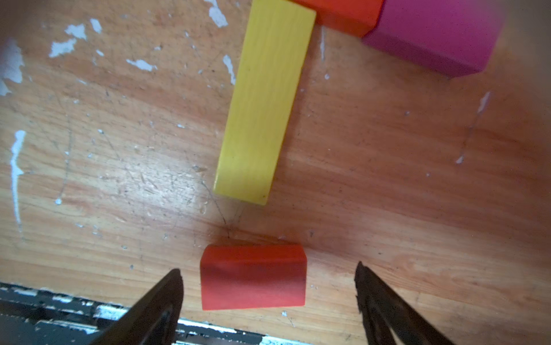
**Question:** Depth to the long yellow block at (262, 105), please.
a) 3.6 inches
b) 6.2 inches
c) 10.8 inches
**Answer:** a) 3.6 inches

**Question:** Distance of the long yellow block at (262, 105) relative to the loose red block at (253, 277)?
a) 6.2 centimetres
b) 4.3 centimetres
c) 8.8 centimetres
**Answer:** c) 8.8 centimetres

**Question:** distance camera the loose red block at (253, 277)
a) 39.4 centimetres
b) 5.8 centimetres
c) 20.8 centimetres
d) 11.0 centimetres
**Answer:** d) 11.0 centimetres

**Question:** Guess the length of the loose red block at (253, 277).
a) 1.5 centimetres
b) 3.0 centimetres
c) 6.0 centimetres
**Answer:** c) 6.0 centimetres

